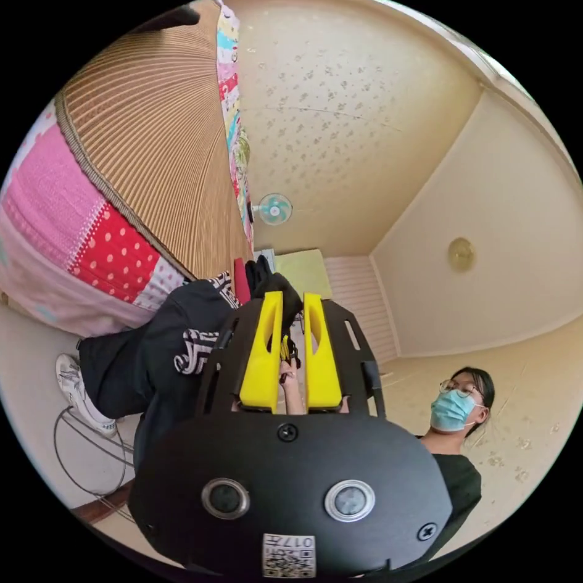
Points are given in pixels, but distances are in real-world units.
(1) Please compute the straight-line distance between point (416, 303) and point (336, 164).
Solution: 2.49 metres.
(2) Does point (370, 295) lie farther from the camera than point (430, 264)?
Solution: Yes.
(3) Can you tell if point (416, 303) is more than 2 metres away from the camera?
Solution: Yes.
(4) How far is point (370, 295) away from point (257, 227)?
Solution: 2.51 metres.
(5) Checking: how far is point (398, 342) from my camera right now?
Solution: 2.99 metres.
